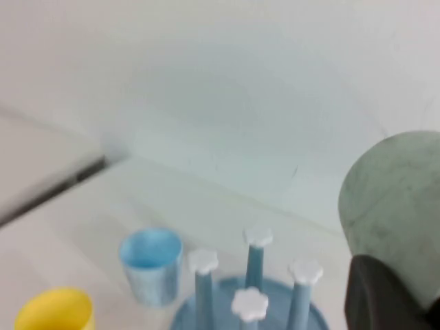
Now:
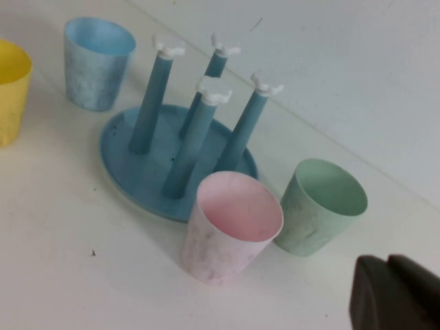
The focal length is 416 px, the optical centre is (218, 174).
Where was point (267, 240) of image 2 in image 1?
out of view
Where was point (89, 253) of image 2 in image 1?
out of view
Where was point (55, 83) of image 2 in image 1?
[125, 288]
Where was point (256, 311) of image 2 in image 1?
out of view
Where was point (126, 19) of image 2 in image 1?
[181, 190]
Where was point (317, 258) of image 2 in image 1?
out of view
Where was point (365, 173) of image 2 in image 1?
out of view
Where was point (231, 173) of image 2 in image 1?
out of view
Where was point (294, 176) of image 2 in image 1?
out of view
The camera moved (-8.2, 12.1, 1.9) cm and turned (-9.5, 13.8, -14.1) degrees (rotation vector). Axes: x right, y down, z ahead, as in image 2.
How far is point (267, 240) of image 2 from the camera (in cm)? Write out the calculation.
In image 1: out of view, so can't triangulate
Depth ≈ 33.2 cm
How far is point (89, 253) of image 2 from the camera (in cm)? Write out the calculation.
In image 1: out of view, so can't triangulate
Depth ≈ 36.5 cm
